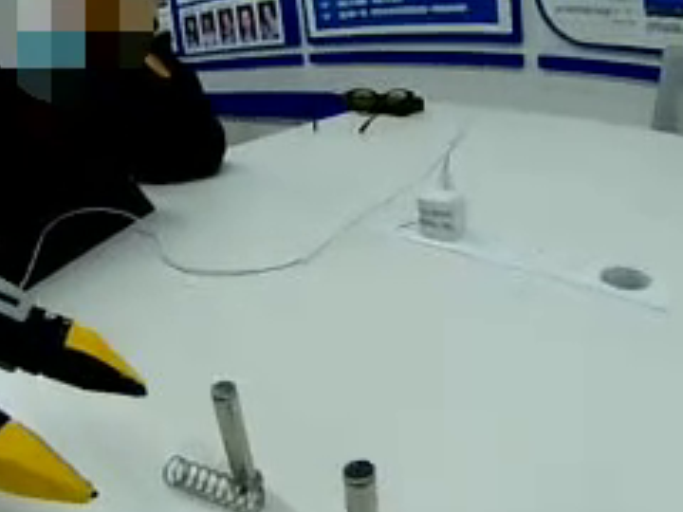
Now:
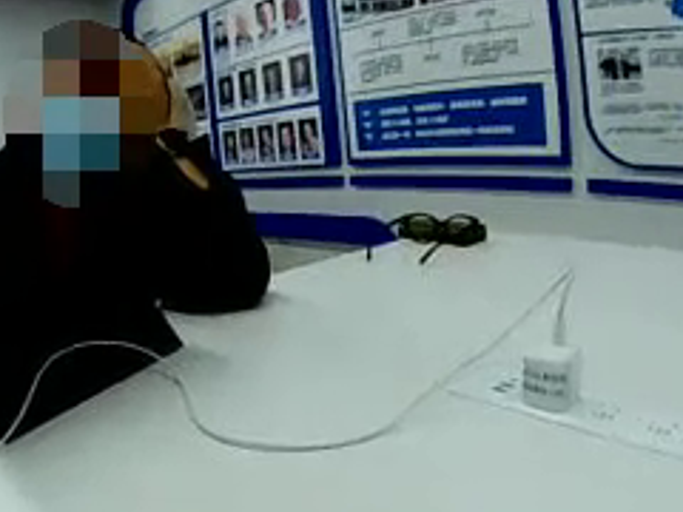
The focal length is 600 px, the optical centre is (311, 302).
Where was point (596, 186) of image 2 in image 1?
[546, 62]
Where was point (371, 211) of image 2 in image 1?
[330, 87]
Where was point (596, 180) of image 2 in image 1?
[546, 56]
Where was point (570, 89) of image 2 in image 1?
out of view
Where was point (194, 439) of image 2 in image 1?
[163, 270]
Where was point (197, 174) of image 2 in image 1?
[159, 65]
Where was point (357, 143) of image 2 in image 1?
[314, 23]
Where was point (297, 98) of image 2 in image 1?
out of view
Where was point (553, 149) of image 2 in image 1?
[505, 26]
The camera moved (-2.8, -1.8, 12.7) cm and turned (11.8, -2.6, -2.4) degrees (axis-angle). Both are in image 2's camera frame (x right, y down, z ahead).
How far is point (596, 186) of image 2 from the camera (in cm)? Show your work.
Match in image 1: (546, 62)
Lens distortion: too large to triangulate
Depth ~ 202.8 cm
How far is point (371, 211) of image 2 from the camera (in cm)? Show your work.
Match in image 1: (330, 87)
Lens distortion: too large to triangulate
Depth ~ 296.5 cm
